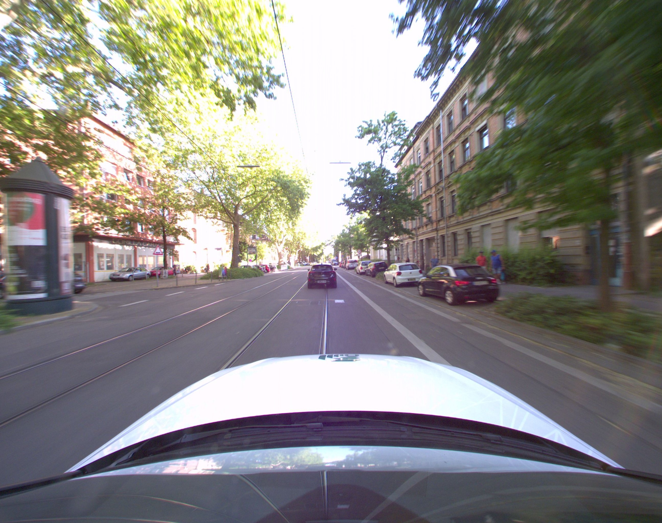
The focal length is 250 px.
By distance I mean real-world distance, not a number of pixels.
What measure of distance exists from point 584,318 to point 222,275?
2240 cm

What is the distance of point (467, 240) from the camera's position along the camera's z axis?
19.3 metres

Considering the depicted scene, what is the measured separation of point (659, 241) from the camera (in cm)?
851

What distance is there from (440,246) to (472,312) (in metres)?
17.2

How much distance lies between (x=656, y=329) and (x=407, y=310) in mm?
4797

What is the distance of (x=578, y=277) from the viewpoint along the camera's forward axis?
10.7 m

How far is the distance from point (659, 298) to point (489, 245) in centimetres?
945

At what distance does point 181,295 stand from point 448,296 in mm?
12687

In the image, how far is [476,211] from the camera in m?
17.8

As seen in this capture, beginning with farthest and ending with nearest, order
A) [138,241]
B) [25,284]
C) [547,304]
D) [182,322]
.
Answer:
[138,241] > [25,284] > [182,322] > [547,304]

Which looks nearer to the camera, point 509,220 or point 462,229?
point 509,220

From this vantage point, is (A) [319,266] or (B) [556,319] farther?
(A) [319,266]

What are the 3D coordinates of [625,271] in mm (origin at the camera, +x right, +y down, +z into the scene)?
(10429, 392, 8904)

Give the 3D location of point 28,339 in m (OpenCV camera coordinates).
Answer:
(-7.08, 1.80, 5.71)

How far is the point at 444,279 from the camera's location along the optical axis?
9.10m

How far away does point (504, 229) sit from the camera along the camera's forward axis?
15.0 meters

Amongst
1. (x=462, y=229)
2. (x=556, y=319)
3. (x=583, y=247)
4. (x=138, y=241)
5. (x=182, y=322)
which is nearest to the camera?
(x=556, y=319)

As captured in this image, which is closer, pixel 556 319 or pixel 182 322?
pixel 556 319

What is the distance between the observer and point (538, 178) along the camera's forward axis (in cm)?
489

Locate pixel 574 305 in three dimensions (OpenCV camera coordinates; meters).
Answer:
(5.34, 1.01, 5.54)

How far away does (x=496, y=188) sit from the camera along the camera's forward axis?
6830mm

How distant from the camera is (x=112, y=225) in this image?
21.2 meters

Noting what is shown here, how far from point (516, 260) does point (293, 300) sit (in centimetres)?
1119
